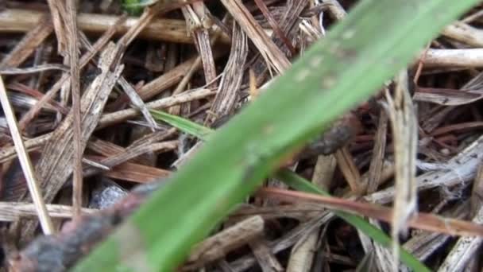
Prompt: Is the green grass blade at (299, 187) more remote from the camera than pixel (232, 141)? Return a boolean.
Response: True

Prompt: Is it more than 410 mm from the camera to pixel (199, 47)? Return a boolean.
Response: False

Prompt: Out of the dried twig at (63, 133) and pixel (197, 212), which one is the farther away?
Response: The dried twig at (63, 133)

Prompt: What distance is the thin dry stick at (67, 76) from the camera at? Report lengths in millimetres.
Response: 190 mm

